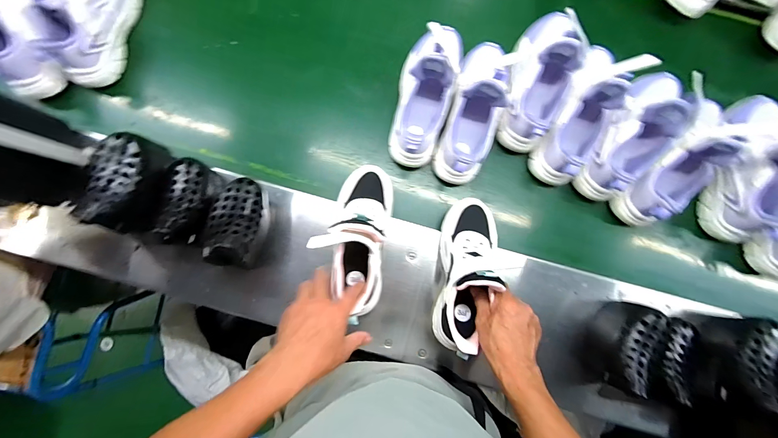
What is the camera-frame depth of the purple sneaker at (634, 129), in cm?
54.6
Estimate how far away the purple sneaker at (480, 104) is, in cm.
54.9
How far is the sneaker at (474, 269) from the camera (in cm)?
50.9
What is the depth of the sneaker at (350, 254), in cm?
50.8
